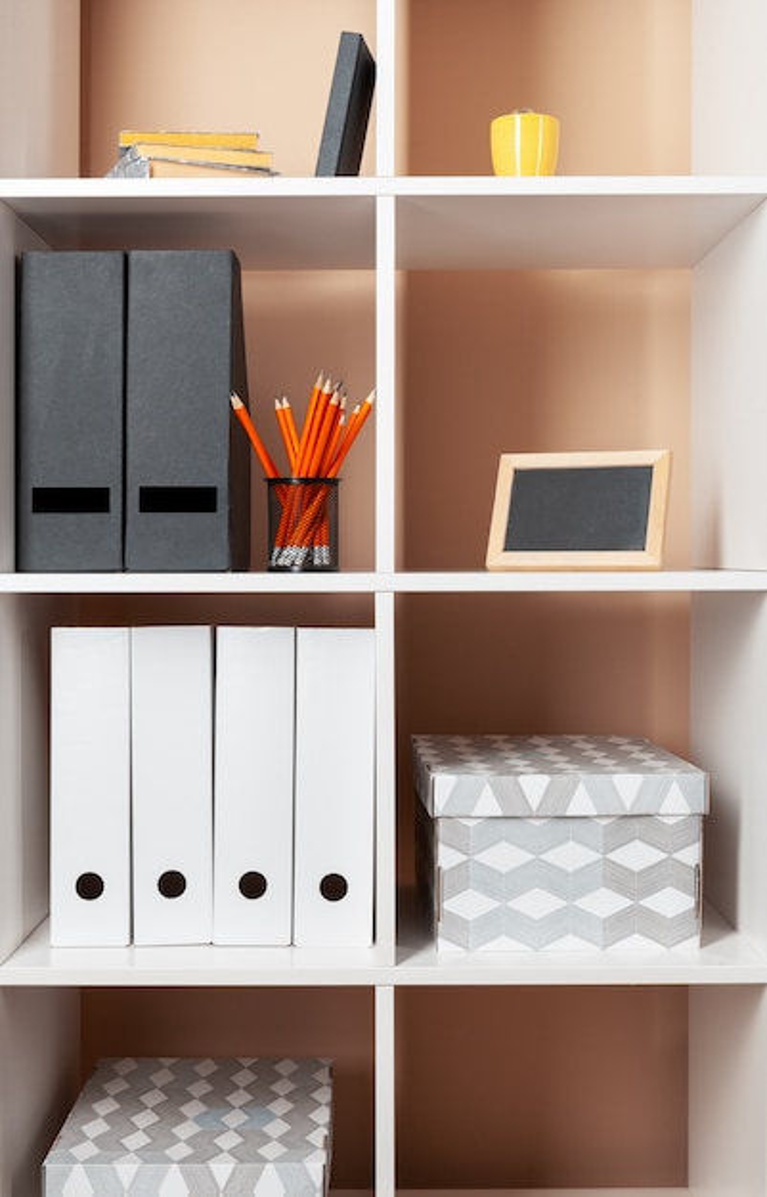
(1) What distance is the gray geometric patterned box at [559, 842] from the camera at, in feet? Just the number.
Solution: 6.5
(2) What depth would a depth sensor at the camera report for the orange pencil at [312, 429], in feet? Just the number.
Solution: 6.6
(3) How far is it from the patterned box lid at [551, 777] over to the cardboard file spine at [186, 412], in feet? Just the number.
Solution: 1.7
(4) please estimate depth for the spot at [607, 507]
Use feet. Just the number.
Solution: 6.6
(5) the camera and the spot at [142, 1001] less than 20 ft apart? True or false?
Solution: true
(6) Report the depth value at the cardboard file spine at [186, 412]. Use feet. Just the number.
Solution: 6.4
